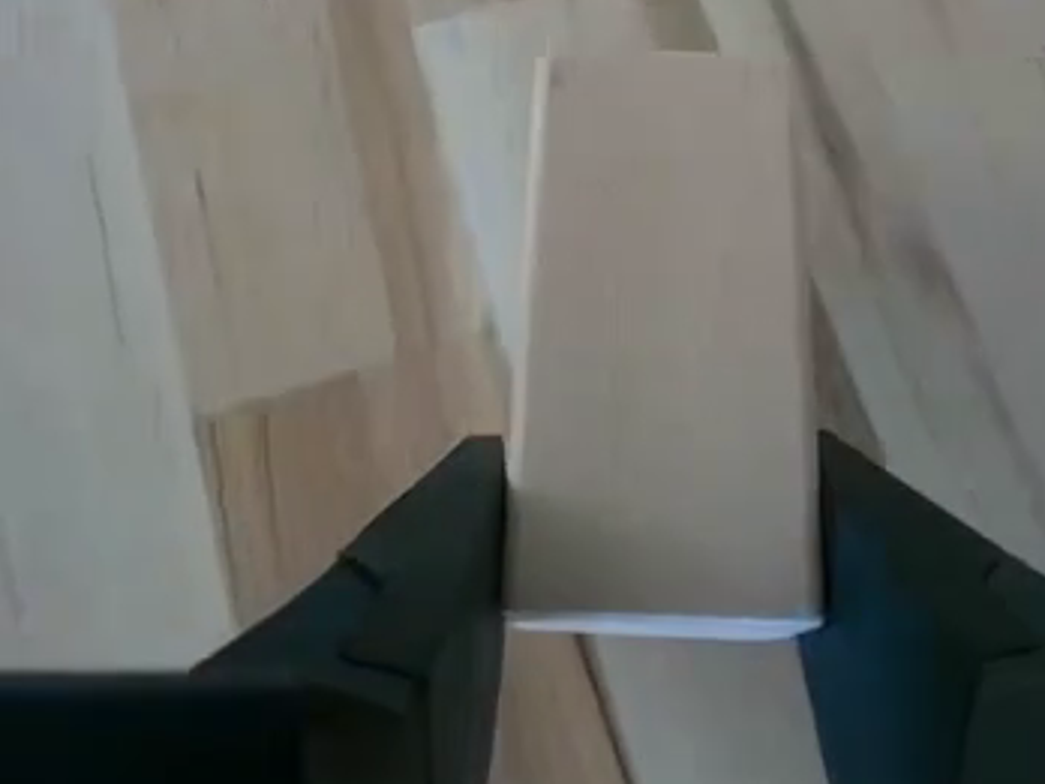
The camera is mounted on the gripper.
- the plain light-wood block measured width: 1.1 in
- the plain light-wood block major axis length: 2.4 in
